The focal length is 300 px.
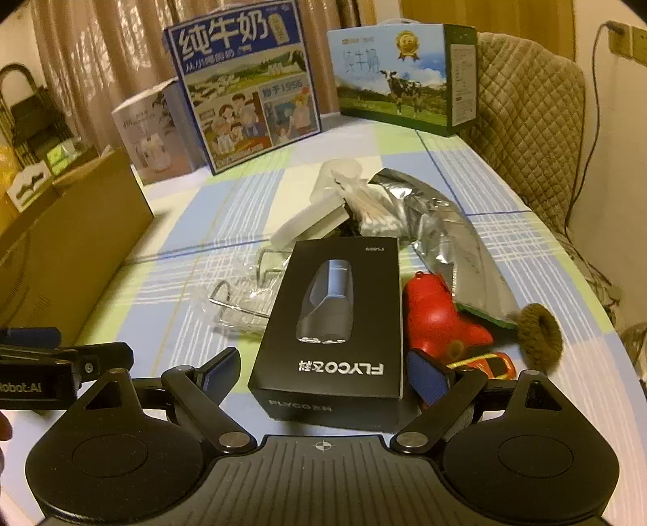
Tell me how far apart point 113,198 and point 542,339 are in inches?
18.62

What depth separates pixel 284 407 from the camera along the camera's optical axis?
0.16 m

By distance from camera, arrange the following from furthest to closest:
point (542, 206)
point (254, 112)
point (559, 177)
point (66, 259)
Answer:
point (542, 206) > point (559, 177) > point (254, 112) > point (66, 259)

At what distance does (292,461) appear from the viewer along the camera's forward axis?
0.167 feet

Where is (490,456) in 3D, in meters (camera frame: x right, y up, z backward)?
(0.034, -0.036, -0.047)

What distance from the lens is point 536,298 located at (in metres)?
0.20

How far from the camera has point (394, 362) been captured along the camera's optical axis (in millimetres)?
146

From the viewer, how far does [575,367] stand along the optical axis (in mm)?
153

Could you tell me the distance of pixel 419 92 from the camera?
424 millimetres

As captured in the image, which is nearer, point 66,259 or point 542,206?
point 66,259

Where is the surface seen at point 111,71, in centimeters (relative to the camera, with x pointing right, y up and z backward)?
(-117.6, 116.0, -105.9)

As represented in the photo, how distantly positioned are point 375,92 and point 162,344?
0.55m

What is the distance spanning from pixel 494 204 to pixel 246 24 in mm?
449

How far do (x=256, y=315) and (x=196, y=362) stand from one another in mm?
65

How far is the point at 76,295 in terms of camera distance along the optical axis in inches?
10.39

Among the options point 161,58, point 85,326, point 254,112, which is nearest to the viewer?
point 85,326

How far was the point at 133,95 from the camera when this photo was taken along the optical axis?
1205mm

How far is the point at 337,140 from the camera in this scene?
1.610ft

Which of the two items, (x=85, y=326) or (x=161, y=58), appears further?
(x=161, y=58)

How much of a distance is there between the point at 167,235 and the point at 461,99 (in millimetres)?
517

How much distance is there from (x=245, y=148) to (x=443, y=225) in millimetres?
401

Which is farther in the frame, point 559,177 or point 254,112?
point 559,177

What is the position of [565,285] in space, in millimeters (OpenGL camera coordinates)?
(215, -5, -204)
